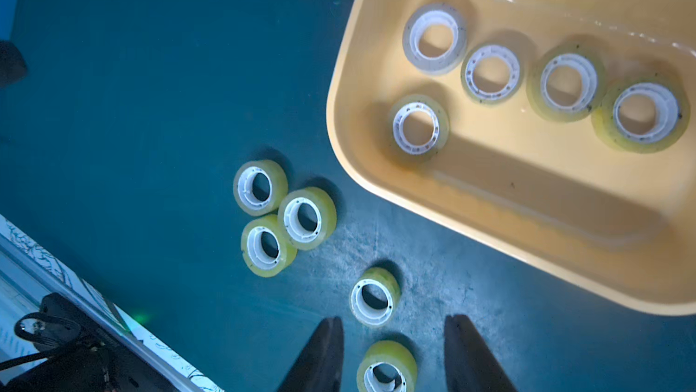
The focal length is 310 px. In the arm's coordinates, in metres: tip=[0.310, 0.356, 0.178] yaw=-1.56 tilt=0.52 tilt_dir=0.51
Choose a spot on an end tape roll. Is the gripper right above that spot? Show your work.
End tape roll: at (261, 262)
Where the gripper would land: (439, 232)
Error right in the picture: about -0.158 m
Error up in the picture: about -0.033 m
Picture right, in the arm's axes = (cos(yaw), sin(yaw)) = (cos(-1.56), sin(-1.56)) = (0.011, -1.000)
Picture up, in the arm's axes = (-sin(yaw), cos(yaw)) = (1.000, 0.011)
Move = error right * picture right + error up * picture up = -0.158 * (0.011, -1.000) + (-0.033) * (1.000, 0.011) = (-0.035, 0.158) m
Goal = tip + move = (0.310, 0.356) + (-0.035, 0.158) = (0.275, 0.514) m
Distance to move = sqrt((-0.035)^2 + 0.158^2) = 0.162 m
Lined up (within 0.02 m)? 0.162 >= 0.02, so no
